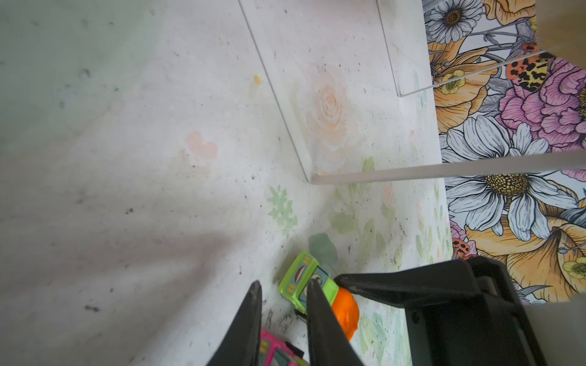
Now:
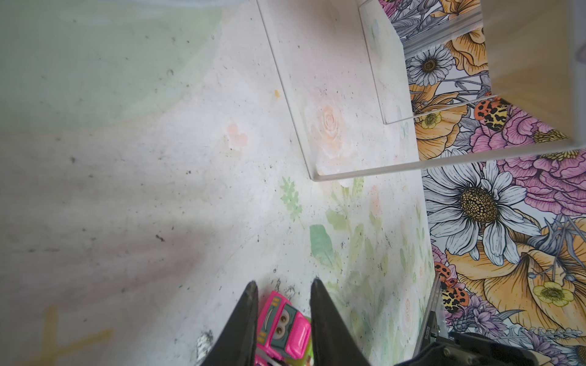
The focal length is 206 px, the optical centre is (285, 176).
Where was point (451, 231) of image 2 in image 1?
[472, 206]
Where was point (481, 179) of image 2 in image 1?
[510, 148]
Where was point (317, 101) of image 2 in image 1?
[314, 81]
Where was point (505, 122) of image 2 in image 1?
[544, 80]
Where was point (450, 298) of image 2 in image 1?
hidden
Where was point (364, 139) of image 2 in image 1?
[374, 118]
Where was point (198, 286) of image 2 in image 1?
[158, 352]
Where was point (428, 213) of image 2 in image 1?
[447, 188]
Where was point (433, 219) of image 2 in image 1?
[452, 194]
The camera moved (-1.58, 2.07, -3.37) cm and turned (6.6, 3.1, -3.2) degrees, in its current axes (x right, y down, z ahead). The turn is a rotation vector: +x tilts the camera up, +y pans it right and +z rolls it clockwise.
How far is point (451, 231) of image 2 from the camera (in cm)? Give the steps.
In image 1: (472, 206)
Lens distortion: small
Corrected for the turn = (472, 206) rotated by (-6.6, -3.1, 3.2) degrees = (455, 239)
Shift in y = 239 − 231 = 8 px, too small to triangulate
Depth ≈ 68.2 cm
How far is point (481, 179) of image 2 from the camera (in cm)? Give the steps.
In image 1: (510, 148)
Lens distortion: small
Corrected for the turn = (510, 148) rotated by (-6.6, -3.1, 3.2) degrees = (486, 184)
Shift in x = 486 − 481 = 5 px, too small to triangulate
Depth ≈ 62.9 cm
